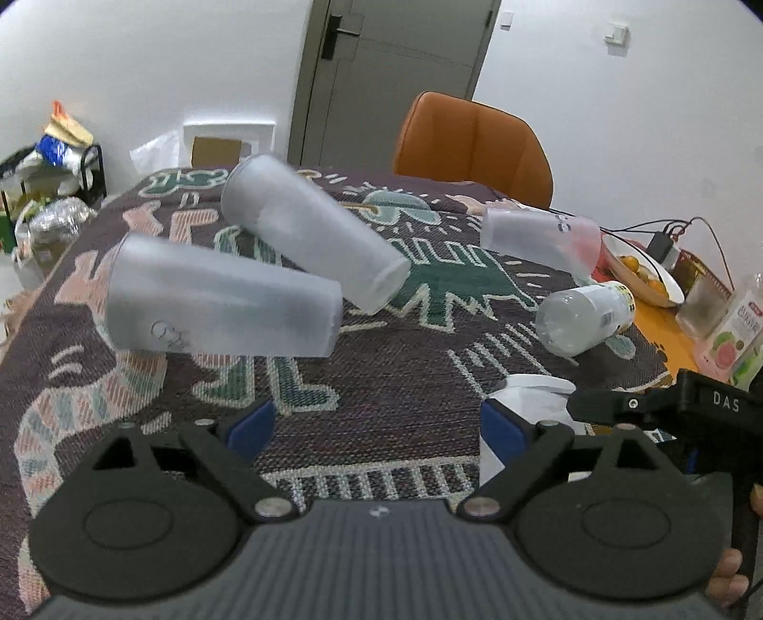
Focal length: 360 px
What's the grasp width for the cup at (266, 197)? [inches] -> Roughly 2.5in
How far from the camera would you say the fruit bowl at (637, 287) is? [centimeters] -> Roughly 46.3cm
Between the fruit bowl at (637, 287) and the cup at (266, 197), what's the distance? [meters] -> Roughly 0.551m
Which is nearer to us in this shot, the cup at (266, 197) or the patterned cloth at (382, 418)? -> The patterned cloth
